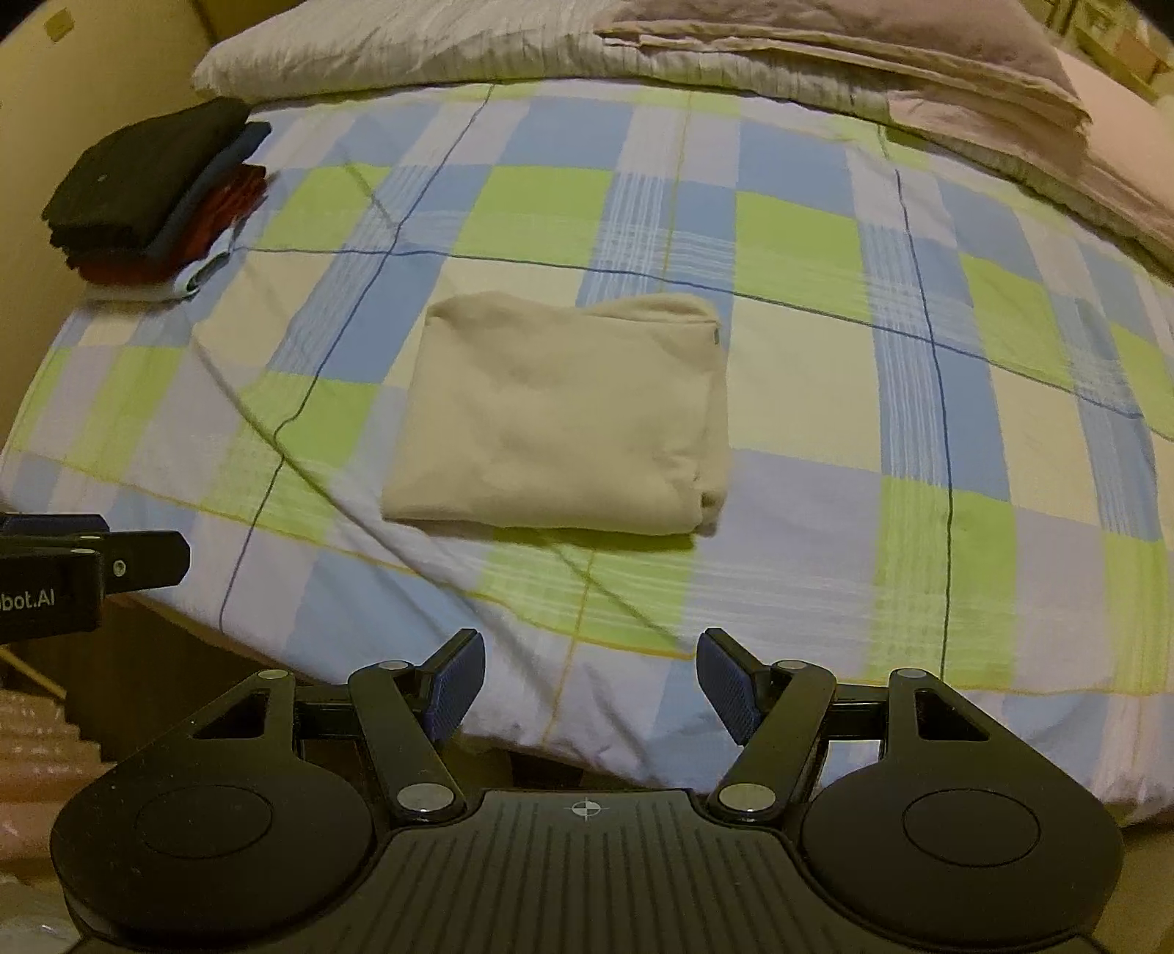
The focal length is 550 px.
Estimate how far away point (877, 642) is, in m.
0.362
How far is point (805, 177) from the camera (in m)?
0.544
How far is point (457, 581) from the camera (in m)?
0.390
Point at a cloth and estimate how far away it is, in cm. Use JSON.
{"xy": [588, 419], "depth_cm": 37.8}
